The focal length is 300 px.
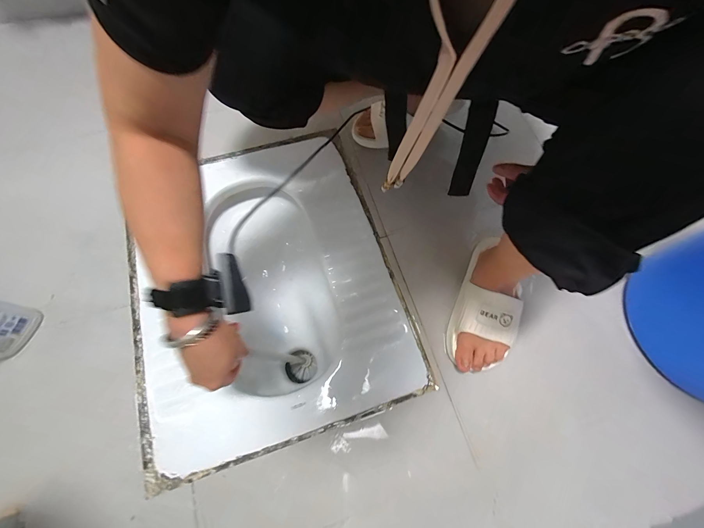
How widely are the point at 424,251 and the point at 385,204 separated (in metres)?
0.12

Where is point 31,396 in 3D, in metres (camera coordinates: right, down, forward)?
(-0.466, 0.193, 0.432)

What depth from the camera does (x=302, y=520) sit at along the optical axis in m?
0.42

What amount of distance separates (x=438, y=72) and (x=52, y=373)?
0.65 m

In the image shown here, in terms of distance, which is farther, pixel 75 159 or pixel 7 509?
pixel 75 159

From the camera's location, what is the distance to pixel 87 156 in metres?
0.75

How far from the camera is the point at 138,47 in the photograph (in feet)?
0.67

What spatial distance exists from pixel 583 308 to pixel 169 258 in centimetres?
65.0

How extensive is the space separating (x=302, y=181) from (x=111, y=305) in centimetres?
40.0

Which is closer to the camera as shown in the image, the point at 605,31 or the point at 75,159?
the point at 605,31

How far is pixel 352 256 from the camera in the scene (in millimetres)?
559

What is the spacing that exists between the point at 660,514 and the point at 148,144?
77.4 centimetres

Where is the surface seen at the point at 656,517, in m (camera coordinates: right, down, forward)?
(0.427, 0.355, 0.416)

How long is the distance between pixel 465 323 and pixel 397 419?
188 mm

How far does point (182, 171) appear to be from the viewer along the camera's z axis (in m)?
0.28

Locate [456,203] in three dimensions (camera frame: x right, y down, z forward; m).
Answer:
(0.205, -0.119, 0.582)

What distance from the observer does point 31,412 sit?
430 mm

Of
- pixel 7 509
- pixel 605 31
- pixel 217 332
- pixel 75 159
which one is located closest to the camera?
pixel 605 31

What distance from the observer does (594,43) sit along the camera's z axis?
0.17 metres

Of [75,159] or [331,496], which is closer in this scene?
[331,496]

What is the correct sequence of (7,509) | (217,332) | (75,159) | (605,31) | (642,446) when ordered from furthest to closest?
1. (75,159)
2. (642,446)
3. (7,509)
4. (217,332)
5. (605,31)

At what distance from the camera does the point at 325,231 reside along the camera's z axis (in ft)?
1.91

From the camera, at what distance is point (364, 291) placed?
538 millimetres
